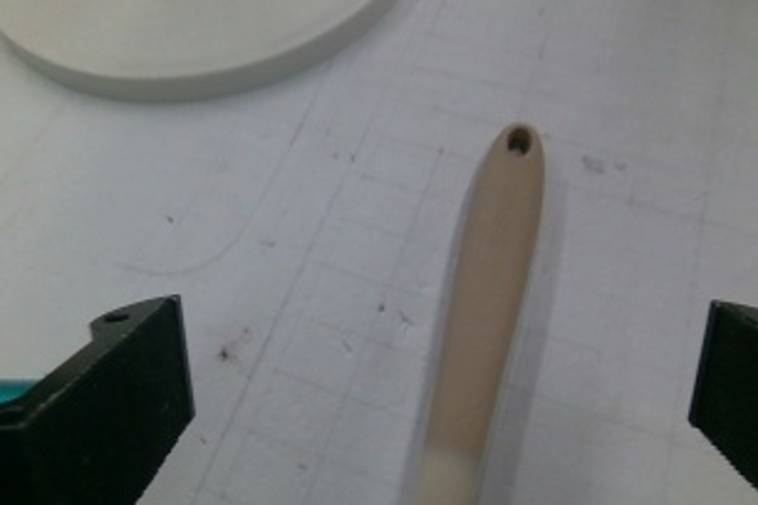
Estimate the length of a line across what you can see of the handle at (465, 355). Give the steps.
Physical size ≈ 1.9 cm
Edge pixels: (440, 350), (506, 364)
Size in the image = √((506 − 440)² + (364 − 350)²) = 67 px
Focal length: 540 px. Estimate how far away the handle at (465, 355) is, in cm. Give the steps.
Distance = focal length × physical size / size in the image = 540 × 1.9 / 67 = 15.3 cm
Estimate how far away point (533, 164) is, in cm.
18.4
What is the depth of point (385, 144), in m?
0.206
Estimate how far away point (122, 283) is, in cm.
18.6
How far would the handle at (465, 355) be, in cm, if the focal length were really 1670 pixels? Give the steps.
Distance = focal length × physical size / size in the image = 1670 × 1.9 / 67 = 47.4 cm
